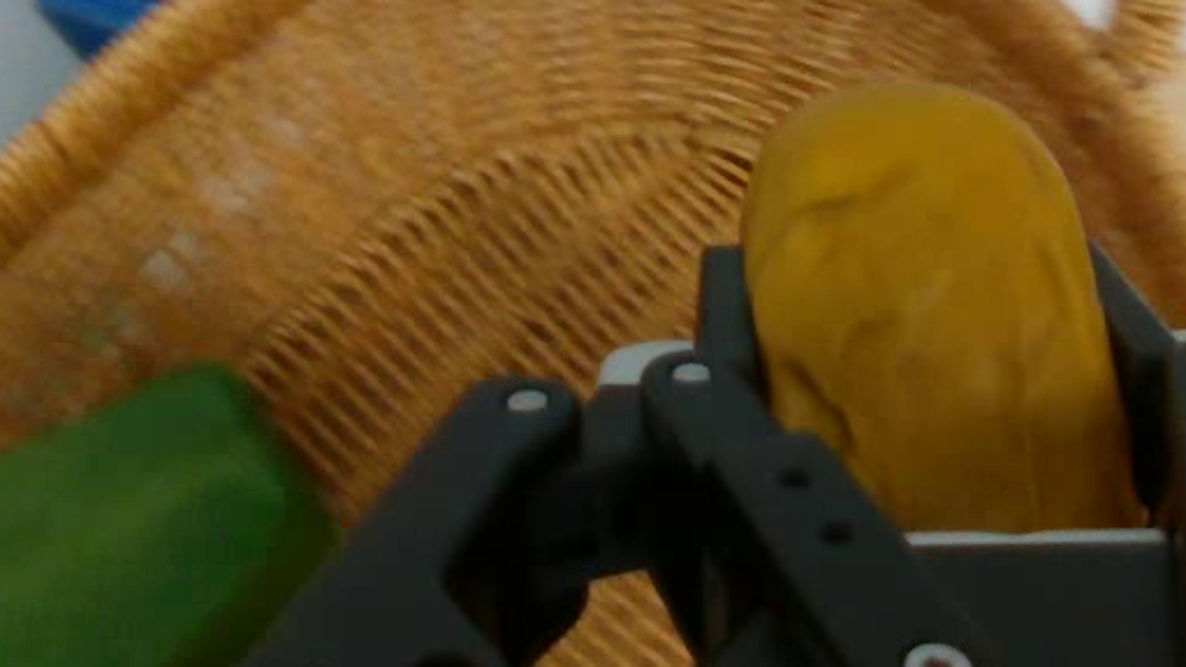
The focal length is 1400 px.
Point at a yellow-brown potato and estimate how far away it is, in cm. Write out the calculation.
Position in the image: (918, 260)
Edge pixels: (764, 354), (1091, 286)
Apparent size = sqrt((1091 - 764)^2 + (354 - 286)^2) = 334 px
Physical size: about 3.8 cm
Depth = focal length * physical size / apparent size = 1400 * 3.8 / 334 = 15.9 cm
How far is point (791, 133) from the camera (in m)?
0.18
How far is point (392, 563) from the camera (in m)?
0.11
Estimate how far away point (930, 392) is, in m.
0.15
